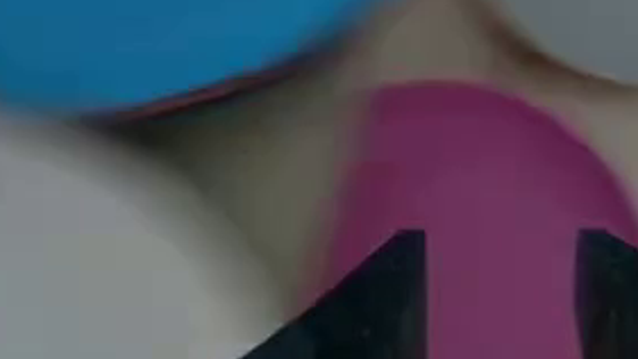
**Work out how far pixel (487, 182) is from the camera's viewpoint.
A: 15.5 centimetres
B: 72.7 centimetres
C: 33.6 centimetres**
C

**Which one's further back, pixel (39, 241) or pixel (187, 85)?
A: pixel (187, 85)
B: pixel (39, 241)**
B

**Between pixel (389, 139) and pixel (46, 269), which is at greater depth?
A: pixel (46, 269)
B: pixel (389, 139)**
B

**Check whether the distance from the camera to pixel (598, 26) is below 70 centimetres.
A: Yes
B: No**
A

**From the camera, how far is pixel (284, 123)?
A: 74.9 centimetres
B: 35.4 centimetres**
B

**Estimate, in the real 3D scene, the distance from pixel (187, 85) to pixel (598, 26).
A: 46.6 centimetres
B: 14.2 centimetres
C: 25.7 centimetres
D: 7.8 centimetres**
C

